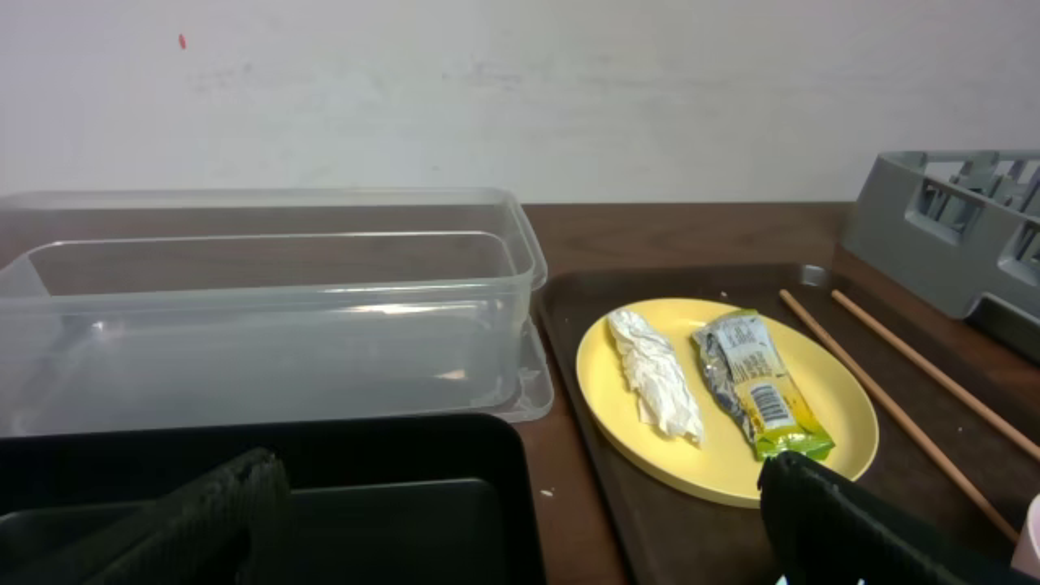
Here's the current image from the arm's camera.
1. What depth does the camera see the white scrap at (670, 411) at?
~31.5 cm
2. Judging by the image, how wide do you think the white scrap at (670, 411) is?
~3.5 cm
